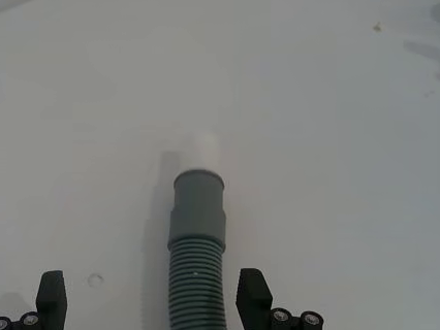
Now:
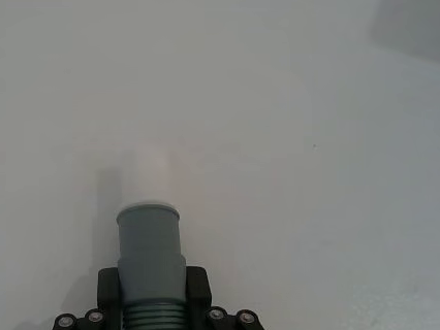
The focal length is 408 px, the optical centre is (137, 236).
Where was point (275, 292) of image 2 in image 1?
[293, 258]
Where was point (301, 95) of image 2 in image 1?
[330, 119]
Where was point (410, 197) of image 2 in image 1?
[416, 205]
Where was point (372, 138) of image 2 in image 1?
[387, 157]
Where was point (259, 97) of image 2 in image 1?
[295, 117]
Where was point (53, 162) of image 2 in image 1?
[129, 146]
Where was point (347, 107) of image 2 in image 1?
[368, 133]
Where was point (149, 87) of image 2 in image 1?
[208, 101]
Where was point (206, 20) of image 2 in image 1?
[258, 59]
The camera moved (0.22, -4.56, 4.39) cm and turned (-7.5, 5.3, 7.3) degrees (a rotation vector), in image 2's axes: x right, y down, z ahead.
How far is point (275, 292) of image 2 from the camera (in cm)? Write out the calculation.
In image 1: (293, 258)
Lens distortion: small
Without the rotation = (293, 258) rotated by (7.5, -5.3, -7.3) degrees = (250, 188)
Disparity in y = 188 - 292 = -104 px
Pixels from centre = 188 - 236 = -48 px
Depth = (focal length * move down - pixels from centre * move ahead) / disparity = (408 * (-4.56) - (-48) * 4.39) / (-104) = (-1860.48 - (-210.72)) / (-104) = -1649.76 / (-104) = 15.9 cm
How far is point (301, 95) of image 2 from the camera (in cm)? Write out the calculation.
In image 1: (330, 119)
Lens distortion: small
Without the rotation = (330, 119) rotated by (7.5, -5.3, -7.3) degrees = (274, 42)
Disparity in y = 42 - 95 = -53 px
Pixels from centre = 42 - 236 = -194 px
Depth = (focal length * move down - pixels from centre * move ahead) / disparity = (408 * (-4.56) - (-194) * 4.39) / (-53) = (-1860.48 - (-851.66)) / (-53) = -1008.82 / (-53) = 19.0 cm
